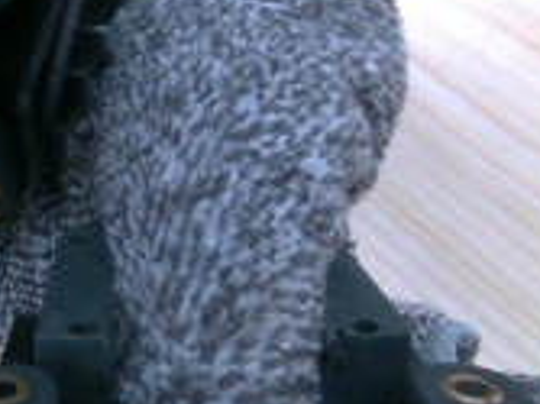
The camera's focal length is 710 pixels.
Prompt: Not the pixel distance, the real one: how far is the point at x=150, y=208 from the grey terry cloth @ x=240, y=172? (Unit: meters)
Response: The distance is about 0.011m.

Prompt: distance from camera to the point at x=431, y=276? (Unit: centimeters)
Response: The depth is 21.6cm.

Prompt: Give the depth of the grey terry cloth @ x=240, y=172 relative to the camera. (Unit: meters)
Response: It's about 0.083m away.

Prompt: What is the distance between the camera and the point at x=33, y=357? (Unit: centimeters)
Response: About 7.7cm.

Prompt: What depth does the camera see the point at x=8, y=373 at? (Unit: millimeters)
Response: Depth: 68mm.

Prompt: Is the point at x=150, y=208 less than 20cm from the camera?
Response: yep

